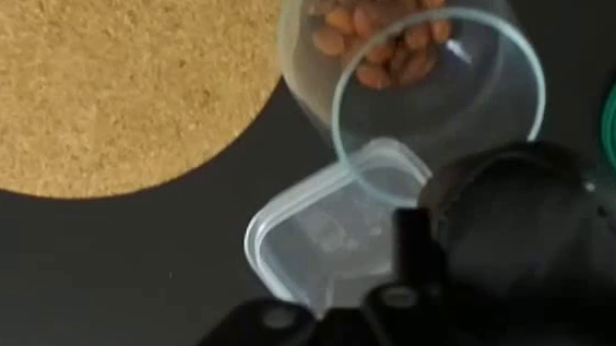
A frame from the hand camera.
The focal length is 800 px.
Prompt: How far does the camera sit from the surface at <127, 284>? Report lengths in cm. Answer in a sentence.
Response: It's 40.6 centimetres away.

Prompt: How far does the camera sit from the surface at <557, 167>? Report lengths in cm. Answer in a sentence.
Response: It's 14.6 centimetres away.

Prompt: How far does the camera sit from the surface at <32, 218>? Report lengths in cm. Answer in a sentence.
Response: It's 38.0 centimetres away.

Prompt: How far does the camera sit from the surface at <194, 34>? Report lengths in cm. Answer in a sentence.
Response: It's 33.6 centimetres away.

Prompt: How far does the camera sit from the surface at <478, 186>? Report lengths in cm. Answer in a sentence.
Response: It's 14.6 centimetres away.

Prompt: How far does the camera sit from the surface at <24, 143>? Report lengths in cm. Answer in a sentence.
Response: It's 35.2 centimetres away.

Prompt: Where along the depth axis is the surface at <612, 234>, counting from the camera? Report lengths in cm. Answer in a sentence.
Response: It's 14.0 centimetres away.

